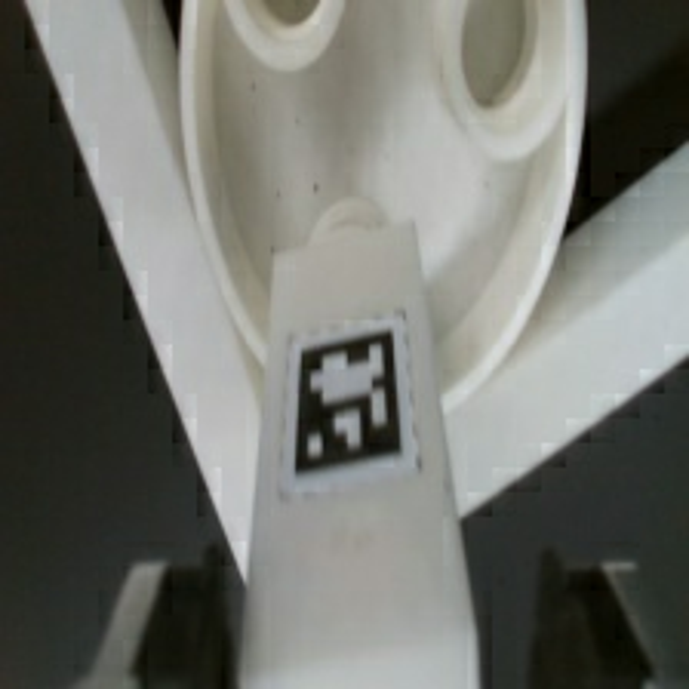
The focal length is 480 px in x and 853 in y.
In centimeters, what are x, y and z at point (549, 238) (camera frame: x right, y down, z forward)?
(5.4, -1.5, 13.1)

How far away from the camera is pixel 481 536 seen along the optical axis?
0.614 feet

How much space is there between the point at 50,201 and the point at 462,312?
13.1 cm

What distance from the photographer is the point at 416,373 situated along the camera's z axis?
9.4 cm

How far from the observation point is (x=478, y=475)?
145 mm

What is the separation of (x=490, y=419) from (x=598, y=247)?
0.046 metres

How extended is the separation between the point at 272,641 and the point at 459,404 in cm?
8.2

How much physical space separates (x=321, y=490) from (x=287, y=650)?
0.017 m

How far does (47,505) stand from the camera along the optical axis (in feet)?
0.581

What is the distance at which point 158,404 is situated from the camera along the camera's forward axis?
0.558ft

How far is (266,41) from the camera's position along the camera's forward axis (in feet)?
0.382

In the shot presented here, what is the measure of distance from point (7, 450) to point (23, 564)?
2.7cm

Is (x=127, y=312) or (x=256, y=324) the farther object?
(x=127, y=312)

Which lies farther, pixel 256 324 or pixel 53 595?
pixel 53 595

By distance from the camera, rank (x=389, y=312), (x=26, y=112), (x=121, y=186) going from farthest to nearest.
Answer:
1. (x=26, y=112)
2. (x=121, y=186)
3. (x=389, y=312)

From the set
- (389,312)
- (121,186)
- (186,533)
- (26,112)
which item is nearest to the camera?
(389,312)

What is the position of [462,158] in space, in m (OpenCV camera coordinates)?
(0.034, -0.031, 0.146)

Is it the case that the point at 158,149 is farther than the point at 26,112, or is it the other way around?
the point at 26,112

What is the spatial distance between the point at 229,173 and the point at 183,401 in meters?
0.039

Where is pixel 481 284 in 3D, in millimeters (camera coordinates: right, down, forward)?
(41, -10, 150)

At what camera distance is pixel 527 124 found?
0.125 meters

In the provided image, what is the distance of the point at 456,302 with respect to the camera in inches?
5.99

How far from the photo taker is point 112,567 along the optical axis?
18.4cm
